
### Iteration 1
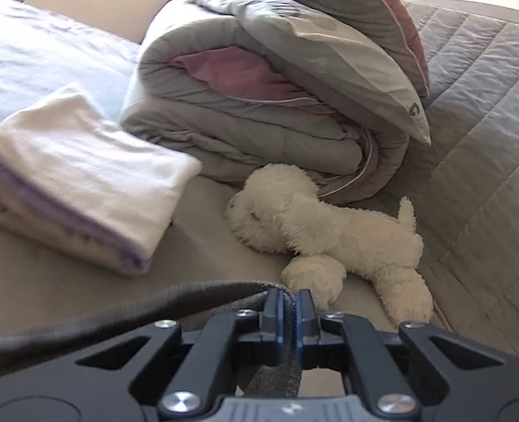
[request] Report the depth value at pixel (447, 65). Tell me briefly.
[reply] Pixel (447, 65) sits about 30.6 inches away.
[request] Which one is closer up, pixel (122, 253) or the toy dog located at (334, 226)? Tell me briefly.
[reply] It's pixel (122, 253).

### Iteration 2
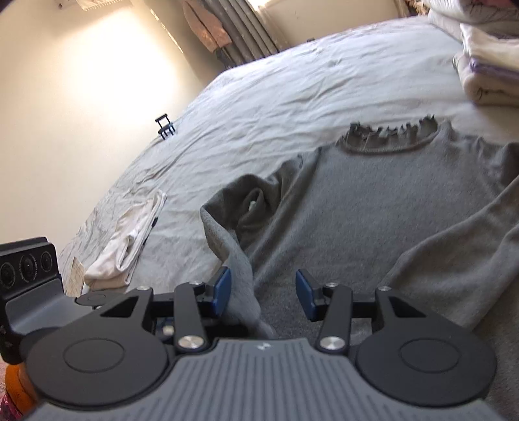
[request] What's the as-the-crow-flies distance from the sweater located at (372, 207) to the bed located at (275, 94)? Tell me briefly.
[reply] Somewhere around 23.6 inches.
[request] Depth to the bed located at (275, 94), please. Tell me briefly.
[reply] Close to 27.6 inches.
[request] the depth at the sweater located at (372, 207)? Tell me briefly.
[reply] 9.5 inches from the camera.

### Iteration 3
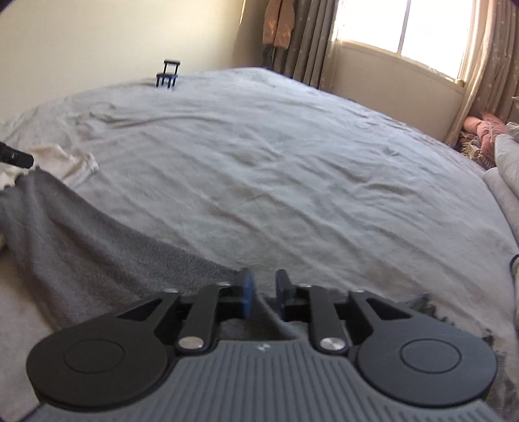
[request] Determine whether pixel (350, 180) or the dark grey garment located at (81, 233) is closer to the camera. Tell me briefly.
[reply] the dark grey garment located at (81, 233)

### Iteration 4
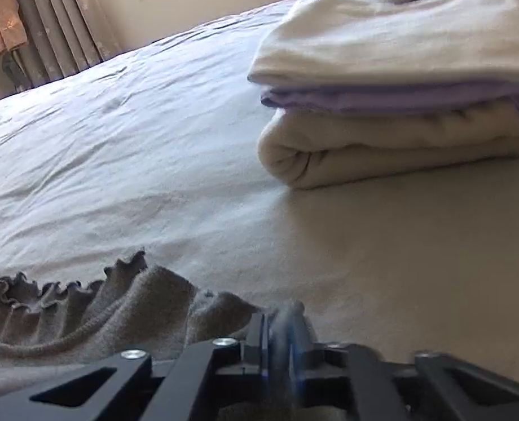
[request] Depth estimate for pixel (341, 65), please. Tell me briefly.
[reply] That's 8.9 inches.

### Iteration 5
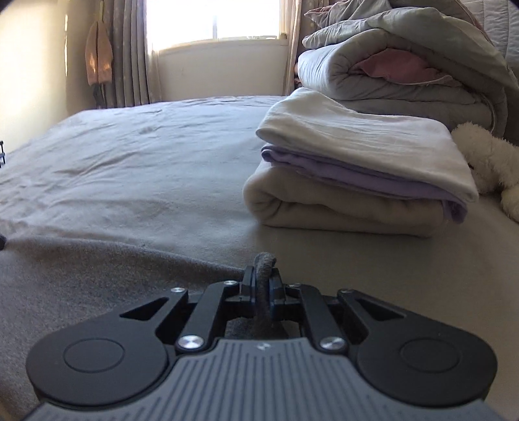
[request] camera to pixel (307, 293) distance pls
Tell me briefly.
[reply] About 3.5 inches from the camera.
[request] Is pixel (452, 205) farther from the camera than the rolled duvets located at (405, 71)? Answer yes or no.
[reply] no
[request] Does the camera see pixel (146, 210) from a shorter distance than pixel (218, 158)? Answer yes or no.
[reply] yes

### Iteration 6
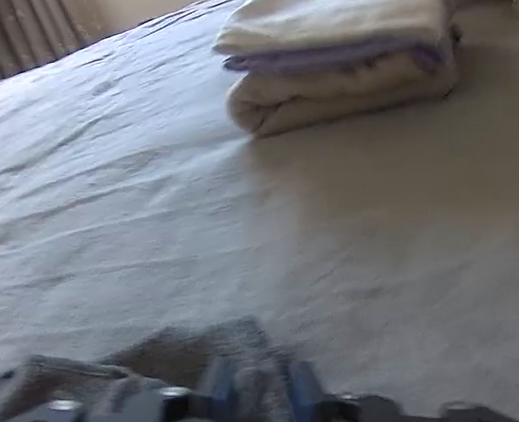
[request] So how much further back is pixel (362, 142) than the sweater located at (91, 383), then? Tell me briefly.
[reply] Close to 7.9 inches.
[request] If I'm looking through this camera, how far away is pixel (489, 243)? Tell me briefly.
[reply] Looks like 9.5 inches.
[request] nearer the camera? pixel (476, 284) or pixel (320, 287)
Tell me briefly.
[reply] Pixel (476, 284), I think.
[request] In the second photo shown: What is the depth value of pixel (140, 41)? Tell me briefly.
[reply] Estimated at 65.5 inches.
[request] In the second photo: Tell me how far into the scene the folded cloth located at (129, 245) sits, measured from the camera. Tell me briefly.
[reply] Approximately 17.2 inches.
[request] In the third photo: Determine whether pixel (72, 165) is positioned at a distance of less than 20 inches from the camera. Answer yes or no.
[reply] yes
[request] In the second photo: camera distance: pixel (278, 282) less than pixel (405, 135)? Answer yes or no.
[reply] yes
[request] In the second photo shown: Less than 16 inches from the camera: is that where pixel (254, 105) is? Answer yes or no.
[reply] no
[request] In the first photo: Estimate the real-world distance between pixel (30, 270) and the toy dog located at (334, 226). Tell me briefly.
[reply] approx 14.4 inches
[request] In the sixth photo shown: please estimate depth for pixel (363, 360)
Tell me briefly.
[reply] About 8.2 inches from the camera.
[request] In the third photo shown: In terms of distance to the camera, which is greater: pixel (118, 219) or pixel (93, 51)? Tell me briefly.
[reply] My answer is pixel (93, 51).
